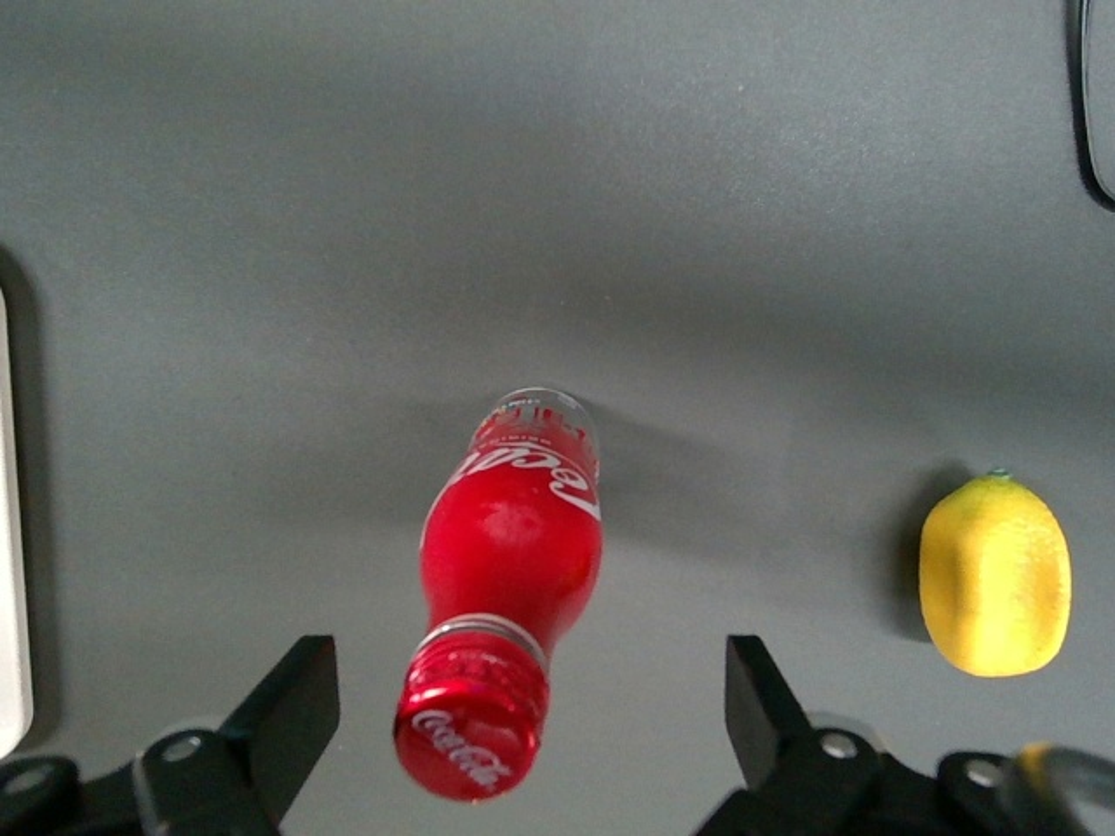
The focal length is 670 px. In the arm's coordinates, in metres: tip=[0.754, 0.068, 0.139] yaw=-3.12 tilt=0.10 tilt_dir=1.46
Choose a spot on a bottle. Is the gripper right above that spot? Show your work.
Bottle: at (509, 594)
Where the gripper would land: (523, 649)
Offset right in the image ~ -0.002 m
Offset up in the image ~ 0.015 m
Image right, in the arm's axes = (cos(yaw), sin(yaw)) = (cos(-3.12), sin(-3.12)) = (-1.000, -0.022)
Image up, in the arm's axes = (-sin(yaw), cos(yaw)) = (0.022, -1.000)
Move = offset right * image right + offset up * image up = -0.002 * (-1.000, -0.022) + 0.015 * (0.022, -1.000) = (0.002, -0.015) m
New position = tip + move = (0.754, 0.068) + (0.002, -0.015) = (0.756, 0.053) m
Distance to move = sqrt(0.002**2 + (-0.015)**2) = 0.015 m
Lined up (within 0.02 m)? 0.015 < 0.02, so yes
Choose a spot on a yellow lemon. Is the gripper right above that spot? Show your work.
Yellow lemon: at (993, 577)
Where the gripper would land: (523, 649)
Offset right in the image ~ 0.172 m
Offset up in the image ~ -0.034 m, after correcting for the viewing angle (in raw pixels, the point is above the landing spot)
Image right, in the arm's axes = (cos(yaw), sin(yaw)) = (cos(-3.12), sin(-3.12)) = (-1.000, -0.022)
Image up, in the arm's axes = (-sin(yaw), cos(yaw)) = (0.022, -1.000)
Move = offset right * image right + offset up * image up = 0.172 * (-1.000, -0.022) + (-0.034) * (0.022, -1.000) = (-0.173, 0.030) m
New position = tip + move = (0.754, 0.068) + (-0.173, 0.030) = (0.581, 0.098) m
Distance to move = sqrt((-0.173)**2 + 0.030**2) = 0.176 m
Lined up (within 0.02 m)? 0.176 >= 0.02, so no
